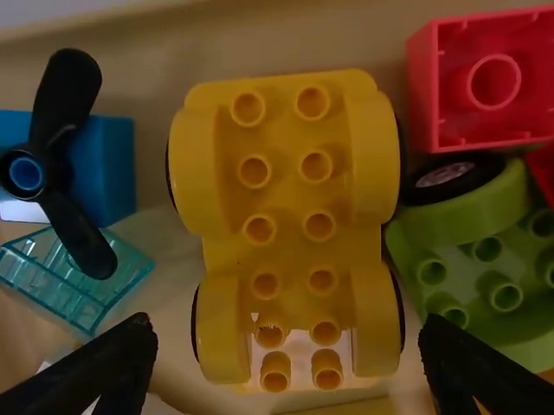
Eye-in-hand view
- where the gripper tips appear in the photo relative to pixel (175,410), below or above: Above.
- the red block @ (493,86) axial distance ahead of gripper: 25 mm.
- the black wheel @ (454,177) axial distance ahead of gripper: 15 mm.
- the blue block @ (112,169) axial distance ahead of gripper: 25 mm.
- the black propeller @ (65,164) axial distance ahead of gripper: 19 mm.
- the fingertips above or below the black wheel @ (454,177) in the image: Below.
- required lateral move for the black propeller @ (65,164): Left.
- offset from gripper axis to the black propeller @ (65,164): Left 61 mm; up 43 mm.
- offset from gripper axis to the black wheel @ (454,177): Right 45 mm; up 41 mm.
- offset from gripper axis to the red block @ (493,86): Right 56 mm; up 63 mm.
